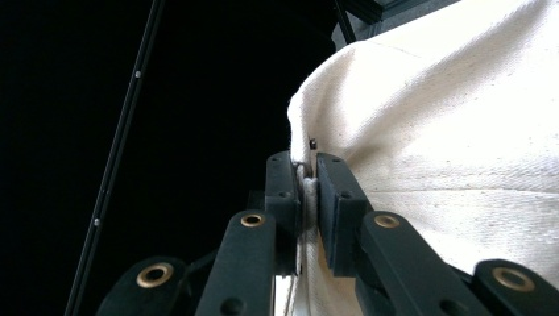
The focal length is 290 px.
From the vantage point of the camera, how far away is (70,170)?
90.1 centimetres

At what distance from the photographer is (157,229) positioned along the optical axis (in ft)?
3.477

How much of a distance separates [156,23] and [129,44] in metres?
0.117

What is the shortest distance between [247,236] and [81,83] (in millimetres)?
1064

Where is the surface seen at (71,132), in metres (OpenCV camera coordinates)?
(-0.651, -0.080, 0.894)

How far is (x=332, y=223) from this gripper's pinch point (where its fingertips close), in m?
0.036

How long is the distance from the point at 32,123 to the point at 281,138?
889mm

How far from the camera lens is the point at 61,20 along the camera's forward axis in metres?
0.858

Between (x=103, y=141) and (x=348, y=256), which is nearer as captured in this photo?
(x=348, y=256)

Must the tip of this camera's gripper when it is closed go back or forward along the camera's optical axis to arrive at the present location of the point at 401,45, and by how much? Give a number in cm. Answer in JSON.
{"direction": "forward", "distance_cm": 40.8}

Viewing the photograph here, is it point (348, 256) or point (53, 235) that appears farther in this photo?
point (53, 235)

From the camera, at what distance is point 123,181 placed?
0.986 m

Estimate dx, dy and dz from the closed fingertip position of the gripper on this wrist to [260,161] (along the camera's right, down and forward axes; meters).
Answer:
(-0.091, 0.009, 1.163)

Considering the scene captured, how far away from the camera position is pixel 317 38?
1.448 metres

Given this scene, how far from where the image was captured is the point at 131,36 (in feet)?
3.130

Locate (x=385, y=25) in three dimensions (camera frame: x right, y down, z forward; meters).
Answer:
(0.577, -0.716, 1.543)

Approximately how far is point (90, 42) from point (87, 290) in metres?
0.811

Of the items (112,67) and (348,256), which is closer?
(348,256)

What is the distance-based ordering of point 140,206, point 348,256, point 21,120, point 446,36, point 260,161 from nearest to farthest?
1. point 348,256
2. point 446,36
3. point 21,120
4. point 140,206
5. point 260,161

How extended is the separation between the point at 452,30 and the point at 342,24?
1211 millimetres

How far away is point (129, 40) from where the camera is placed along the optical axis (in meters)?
0.954

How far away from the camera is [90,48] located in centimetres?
90.0

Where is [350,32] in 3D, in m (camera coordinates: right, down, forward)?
(0.381, -0.674, 1.532)

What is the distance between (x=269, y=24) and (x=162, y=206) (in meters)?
0.896

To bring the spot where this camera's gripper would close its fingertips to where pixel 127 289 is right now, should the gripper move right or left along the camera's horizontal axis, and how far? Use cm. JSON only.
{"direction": "left", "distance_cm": 3.7}

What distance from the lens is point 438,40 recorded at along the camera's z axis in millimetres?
455

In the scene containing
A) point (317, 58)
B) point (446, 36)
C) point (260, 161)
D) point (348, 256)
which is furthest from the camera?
point (317, 58)
